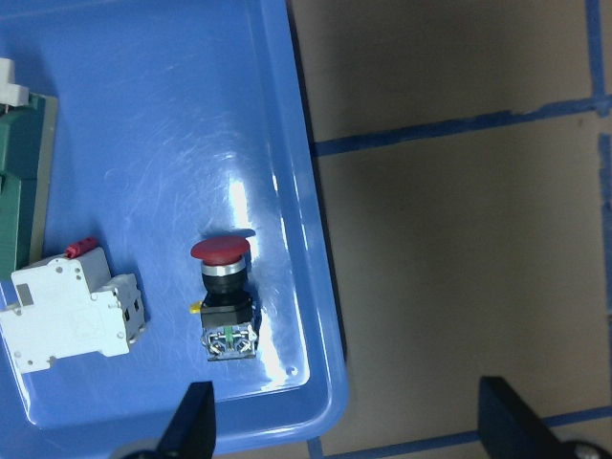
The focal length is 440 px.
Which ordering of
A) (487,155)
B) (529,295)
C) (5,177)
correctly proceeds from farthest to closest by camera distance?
(529,295)
(487,155)
(5,177)

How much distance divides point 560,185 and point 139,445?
35.0 centimetres

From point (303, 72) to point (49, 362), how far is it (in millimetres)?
253

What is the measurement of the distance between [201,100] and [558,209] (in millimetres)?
261

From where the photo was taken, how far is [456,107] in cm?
30.1

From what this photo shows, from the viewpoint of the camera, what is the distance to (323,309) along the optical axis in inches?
11.64

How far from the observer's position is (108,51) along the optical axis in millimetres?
287

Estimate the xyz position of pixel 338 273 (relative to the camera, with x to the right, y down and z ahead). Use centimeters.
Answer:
(2.2, 3.0, 32.0)

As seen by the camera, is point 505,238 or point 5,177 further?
point 505,238

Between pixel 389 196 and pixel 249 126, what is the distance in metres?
0.11

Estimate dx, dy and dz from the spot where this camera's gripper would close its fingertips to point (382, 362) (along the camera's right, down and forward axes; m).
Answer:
(0.043, 0.042, 0.174)

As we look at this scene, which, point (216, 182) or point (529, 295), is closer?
point (216, 182)

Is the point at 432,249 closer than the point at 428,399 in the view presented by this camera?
Yes

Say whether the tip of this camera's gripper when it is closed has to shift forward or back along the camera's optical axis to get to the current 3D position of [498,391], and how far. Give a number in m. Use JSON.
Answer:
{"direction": "back", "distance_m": 0.028}

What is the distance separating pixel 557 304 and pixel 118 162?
33.2cm

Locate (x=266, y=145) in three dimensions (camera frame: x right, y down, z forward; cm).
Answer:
(-2.9, -5.8, 30.1)

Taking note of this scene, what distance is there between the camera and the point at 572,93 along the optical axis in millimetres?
302

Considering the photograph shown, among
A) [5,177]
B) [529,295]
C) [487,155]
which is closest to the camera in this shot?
[5,177]

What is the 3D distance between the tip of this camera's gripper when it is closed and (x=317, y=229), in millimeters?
137

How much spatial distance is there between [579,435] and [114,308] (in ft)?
1.19

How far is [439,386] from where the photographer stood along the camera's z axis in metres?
0.34

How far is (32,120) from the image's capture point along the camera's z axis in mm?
270

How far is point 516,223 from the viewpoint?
318 mm

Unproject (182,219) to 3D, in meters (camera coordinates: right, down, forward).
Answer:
(-0.088, -0.008, 0.309)

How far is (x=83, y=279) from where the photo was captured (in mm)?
279

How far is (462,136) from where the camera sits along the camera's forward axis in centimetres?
30.5

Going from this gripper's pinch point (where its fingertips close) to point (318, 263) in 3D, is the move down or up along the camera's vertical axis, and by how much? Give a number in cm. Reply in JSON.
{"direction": "up", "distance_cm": 3.6}
